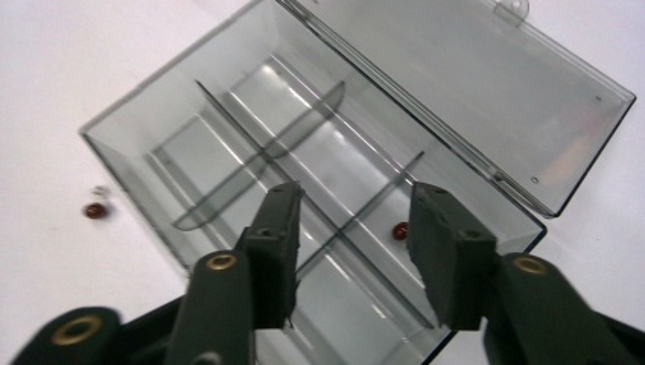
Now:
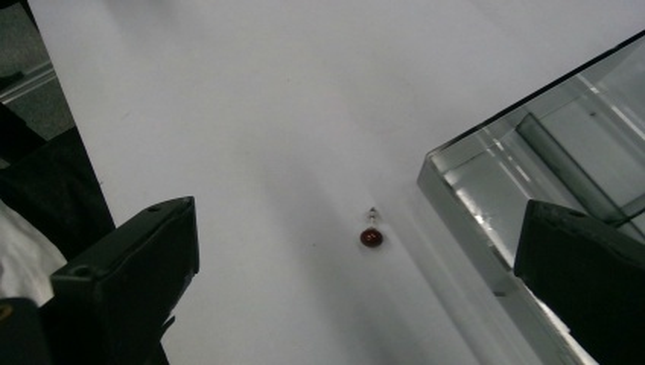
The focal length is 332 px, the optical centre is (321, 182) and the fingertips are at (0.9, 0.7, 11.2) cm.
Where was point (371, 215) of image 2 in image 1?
[95, 192]
